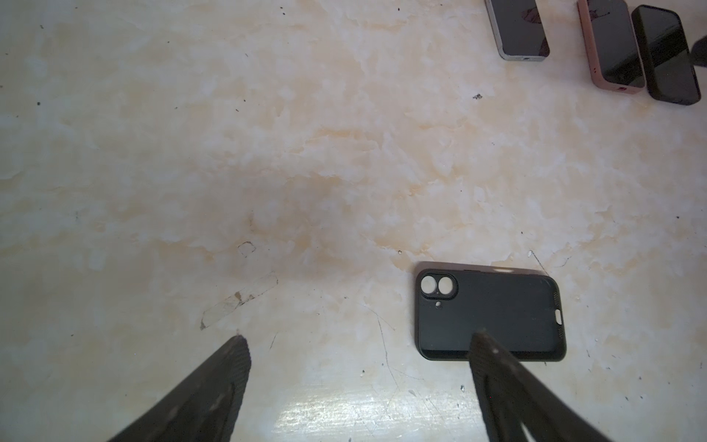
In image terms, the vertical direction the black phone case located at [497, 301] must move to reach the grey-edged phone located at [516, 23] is up.
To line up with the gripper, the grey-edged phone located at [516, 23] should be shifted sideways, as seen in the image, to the left.
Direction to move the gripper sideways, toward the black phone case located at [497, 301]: right.
